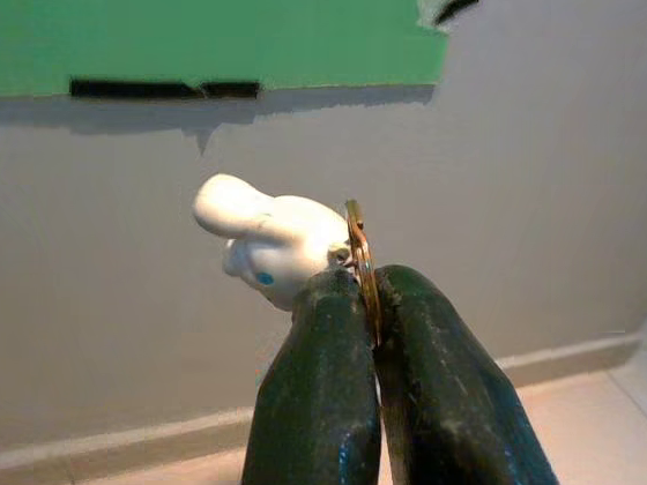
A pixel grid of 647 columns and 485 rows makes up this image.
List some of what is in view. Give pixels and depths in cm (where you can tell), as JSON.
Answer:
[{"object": "thin brass key ring", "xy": [359, 253]}, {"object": "small white figurine charm", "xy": [269, 241], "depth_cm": 11.2}]

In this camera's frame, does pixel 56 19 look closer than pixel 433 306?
No

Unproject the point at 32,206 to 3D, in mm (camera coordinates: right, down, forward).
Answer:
(-285, -36, 458)

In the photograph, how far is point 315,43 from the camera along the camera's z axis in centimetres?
41.0

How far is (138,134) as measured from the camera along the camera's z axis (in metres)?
0.434

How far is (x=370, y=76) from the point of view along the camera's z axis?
442 mm

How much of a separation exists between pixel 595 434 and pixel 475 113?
694 mm

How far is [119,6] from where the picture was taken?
359 mm

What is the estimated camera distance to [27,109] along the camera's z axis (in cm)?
39.7

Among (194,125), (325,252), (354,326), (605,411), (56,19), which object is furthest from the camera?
(605,411)

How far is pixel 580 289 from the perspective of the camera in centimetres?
80.0

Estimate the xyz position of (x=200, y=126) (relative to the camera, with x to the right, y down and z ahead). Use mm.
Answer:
(-117, -110, 442)

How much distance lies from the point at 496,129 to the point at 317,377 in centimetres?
52.8

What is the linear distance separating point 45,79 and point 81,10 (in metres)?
0.066

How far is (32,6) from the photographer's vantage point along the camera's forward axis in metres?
0.347

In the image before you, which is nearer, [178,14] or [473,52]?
[178,14]

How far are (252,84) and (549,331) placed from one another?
2.349 ft

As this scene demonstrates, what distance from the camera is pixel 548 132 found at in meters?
0.549
